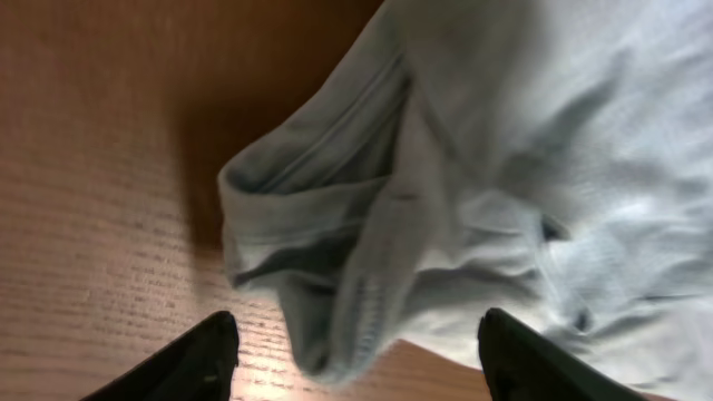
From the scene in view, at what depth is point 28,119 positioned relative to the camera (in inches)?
3.72

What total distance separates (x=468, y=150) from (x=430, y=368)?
85mm

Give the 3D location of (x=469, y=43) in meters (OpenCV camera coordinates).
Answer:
(0.033, -0.048, 0.109)

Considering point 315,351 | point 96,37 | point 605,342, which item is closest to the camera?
point 96,37

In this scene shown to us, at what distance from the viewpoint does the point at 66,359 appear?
110 millimetres

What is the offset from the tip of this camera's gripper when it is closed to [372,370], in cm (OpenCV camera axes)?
(0.6, 3.0, 4.0)

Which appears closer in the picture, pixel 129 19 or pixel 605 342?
pixel 129 19

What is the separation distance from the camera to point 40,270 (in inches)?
4.05

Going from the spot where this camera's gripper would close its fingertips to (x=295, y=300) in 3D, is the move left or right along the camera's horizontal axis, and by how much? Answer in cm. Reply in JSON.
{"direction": "left", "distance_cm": 1.9}

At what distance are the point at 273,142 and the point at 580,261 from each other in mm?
125

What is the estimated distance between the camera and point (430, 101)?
0.112m

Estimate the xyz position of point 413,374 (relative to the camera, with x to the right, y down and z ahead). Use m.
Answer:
(0.021, 0.067, 0.140)

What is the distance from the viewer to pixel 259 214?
10.8 centimetres

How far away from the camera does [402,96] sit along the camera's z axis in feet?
0.368

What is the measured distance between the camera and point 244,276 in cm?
11.3

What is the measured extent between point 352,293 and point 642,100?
0.124 m

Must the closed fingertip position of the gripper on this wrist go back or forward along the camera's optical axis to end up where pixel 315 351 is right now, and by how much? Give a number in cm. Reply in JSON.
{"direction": "forward", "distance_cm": 2.1}

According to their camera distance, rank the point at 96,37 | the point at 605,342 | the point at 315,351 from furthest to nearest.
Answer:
the point at 605,342 → the point at 315,351 → the point at 96,37

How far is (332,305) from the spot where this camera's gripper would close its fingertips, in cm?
2.4

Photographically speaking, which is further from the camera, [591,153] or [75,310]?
[591,153]

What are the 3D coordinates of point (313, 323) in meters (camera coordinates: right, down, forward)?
(-0.015, 0.040, 0.117)

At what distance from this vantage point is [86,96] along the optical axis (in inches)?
3.79

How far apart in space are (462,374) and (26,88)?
0.171 metres

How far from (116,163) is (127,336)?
0.055 m

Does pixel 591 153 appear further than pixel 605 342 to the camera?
No

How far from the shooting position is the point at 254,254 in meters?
0.111

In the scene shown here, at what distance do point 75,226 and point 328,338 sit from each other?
0.268 ft
